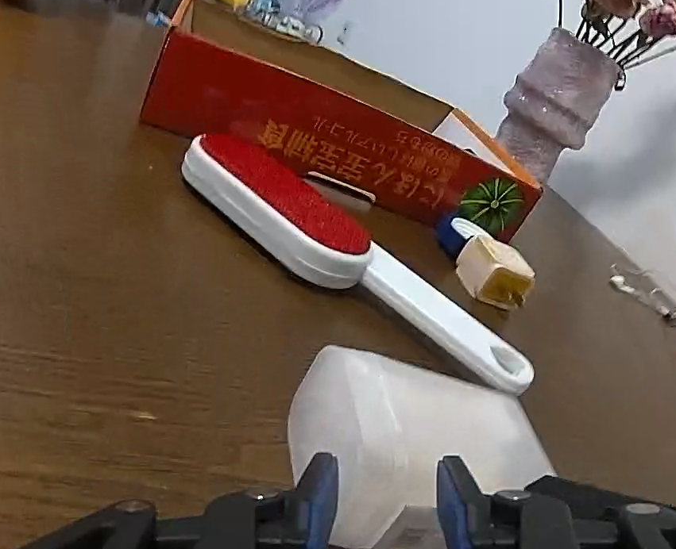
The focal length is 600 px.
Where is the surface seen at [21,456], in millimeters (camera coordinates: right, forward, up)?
(-95, 152, -51)

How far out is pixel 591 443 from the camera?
0.31 metres

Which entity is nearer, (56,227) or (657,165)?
(56,227)

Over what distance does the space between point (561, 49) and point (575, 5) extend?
1.559ft

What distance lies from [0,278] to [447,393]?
17.5cm

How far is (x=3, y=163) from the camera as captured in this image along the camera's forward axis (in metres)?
0.27

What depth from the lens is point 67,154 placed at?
0.31m

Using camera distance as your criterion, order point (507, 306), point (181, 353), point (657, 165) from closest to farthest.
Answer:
point (181, 353) < point (507, 306) < point (657, 165)

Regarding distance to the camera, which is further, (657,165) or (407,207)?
(657,165)

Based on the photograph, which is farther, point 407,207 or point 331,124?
point 407,207

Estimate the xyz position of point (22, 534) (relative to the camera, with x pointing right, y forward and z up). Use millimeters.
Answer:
(-86, 131, -67)

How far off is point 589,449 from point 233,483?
216mm

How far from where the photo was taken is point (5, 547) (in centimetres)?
12.5

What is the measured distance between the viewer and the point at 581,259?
679mm

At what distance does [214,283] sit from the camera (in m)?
0.28

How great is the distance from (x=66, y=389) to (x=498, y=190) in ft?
1.27

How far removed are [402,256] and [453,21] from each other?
1305mm

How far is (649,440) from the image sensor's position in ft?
1.15

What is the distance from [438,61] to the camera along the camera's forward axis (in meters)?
1.51

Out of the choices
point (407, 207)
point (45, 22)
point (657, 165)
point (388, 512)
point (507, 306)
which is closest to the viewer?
point (388, 512)

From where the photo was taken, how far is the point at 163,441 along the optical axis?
7.22 inches

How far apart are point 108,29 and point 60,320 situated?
0.49 metres

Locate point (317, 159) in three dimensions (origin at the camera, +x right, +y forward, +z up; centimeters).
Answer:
(-1.6, 43.5, 8.6)
